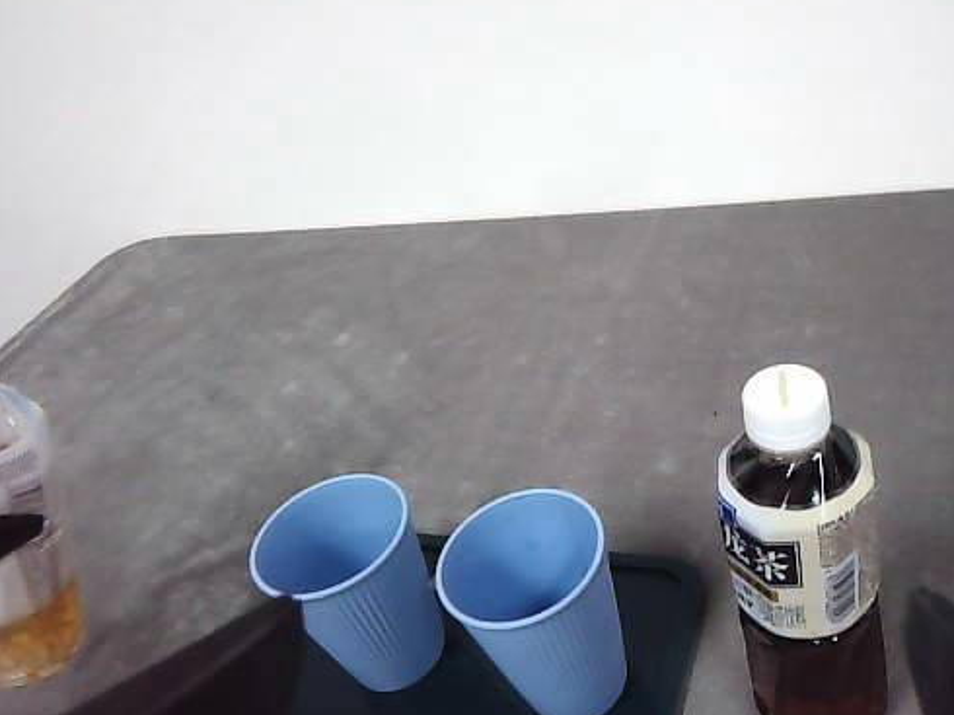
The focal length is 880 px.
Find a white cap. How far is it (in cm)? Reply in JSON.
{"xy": [785, 396], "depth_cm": 31.3}
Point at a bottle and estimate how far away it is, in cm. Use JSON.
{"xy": [797, 474], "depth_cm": 31.8}
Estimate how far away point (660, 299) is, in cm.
73.2
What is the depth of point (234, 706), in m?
0.103
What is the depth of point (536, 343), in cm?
72.3
